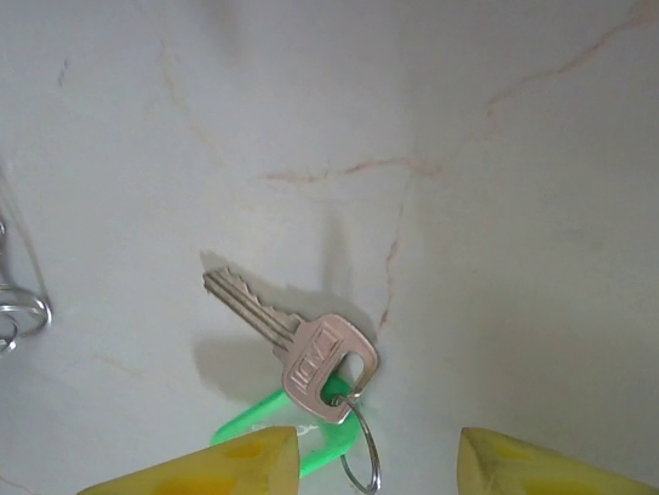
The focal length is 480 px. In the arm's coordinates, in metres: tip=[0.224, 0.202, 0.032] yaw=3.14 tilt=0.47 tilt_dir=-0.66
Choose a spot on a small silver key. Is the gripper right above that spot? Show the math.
Small silver key: at (310, 348)
Where the gripper would land: (410, 407)
Error right in the picture ≈ -0.025 m
Error up in the picture ≈ 0.012 m
Picture right, in the arm's axes = (cos(yaw), sin(yaw)) = (cos(3.14), sin(3.14)) = (-1.000, 0.002)
Picture up, in the arm's axes = (-sin(yaw), cos(yaw)) = (-0.002, -1.000)
Move = error right * picture right + error up * picture up = -0.025 * (-1.000, 0.002) + 0.012 * (-0.002, -1.000) = (0.025, -0.012) m
New position = tip + move = (0.224, 0.202) + (0.025, -0.012) = (0.249, 0.190) m
Distance to move = sqrt(0.025^2 + (-0.012)^2) = 0.028 m
Lined up (within 0.02 m)? 0.028 >= 0.02, so no
